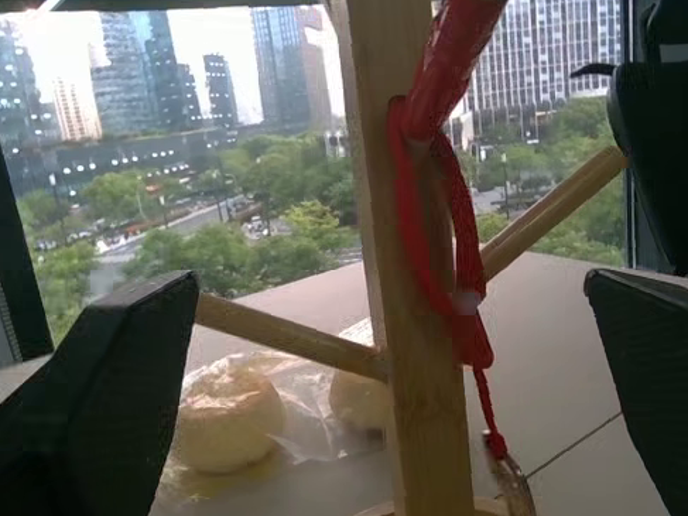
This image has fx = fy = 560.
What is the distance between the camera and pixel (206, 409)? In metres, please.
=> About 0.358 metres.
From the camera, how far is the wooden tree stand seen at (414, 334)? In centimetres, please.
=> Looks like 15.2 centimetres.
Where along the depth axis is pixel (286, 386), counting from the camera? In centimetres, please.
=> 42.7 centimetres from the camera.
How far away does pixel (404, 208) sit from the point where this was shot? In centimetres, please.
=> Looks like 14.0 centimetres.
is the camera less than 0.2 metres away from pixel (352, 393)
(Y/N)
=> N
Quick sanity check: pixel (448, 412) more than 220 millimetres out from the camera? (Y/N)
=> N
